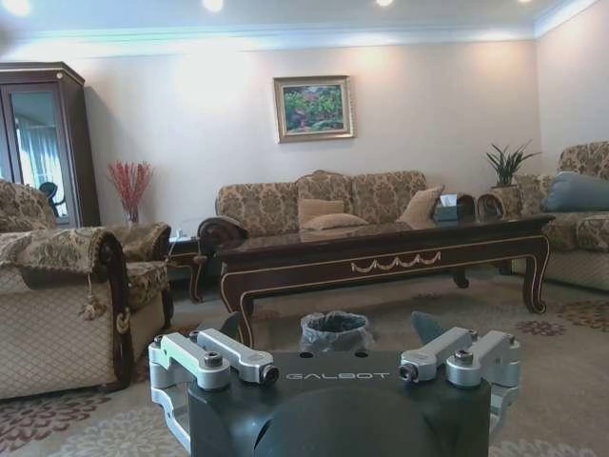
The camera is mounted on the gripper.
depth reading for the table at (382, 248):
5.9 ft
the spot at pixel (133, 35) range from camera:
11.7 ft
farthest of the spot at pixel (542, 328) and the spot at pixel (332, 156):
The spot at pixel (332, 156)
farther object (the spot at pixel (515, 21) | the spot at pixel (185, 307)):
The spot at pixel (515, 21)
